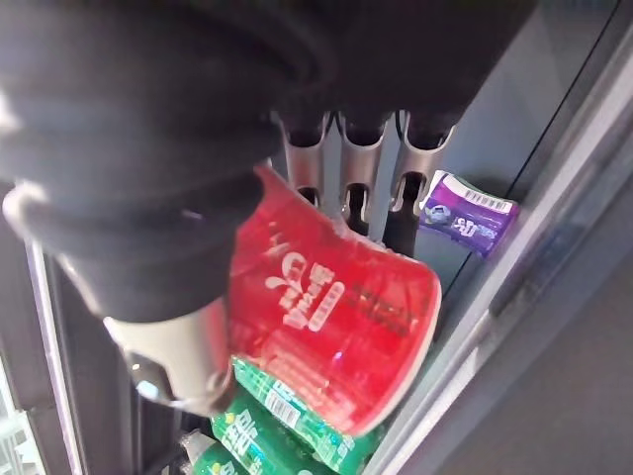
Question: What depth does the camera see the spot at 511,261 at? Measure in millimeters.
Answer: 157 millimeters.

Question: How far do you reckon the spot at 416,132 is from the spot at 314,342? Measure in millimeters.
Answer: 79 millimeters.

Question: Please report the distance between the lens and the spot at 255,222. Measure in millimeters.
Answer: 86 millimeters.

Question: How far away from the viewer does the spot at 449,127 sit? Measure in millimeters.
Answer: 96 millimeters.

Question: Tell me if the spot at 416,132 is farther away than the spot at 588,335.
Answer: No.

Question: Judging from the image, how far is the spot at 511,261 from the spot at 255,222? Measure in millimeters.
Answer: 141 millimeters.

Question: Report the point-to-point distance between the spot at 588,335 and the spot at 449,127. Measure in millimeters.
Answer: 108 millimeters.

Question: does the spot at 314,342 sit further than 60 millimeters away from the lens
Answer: Yes.

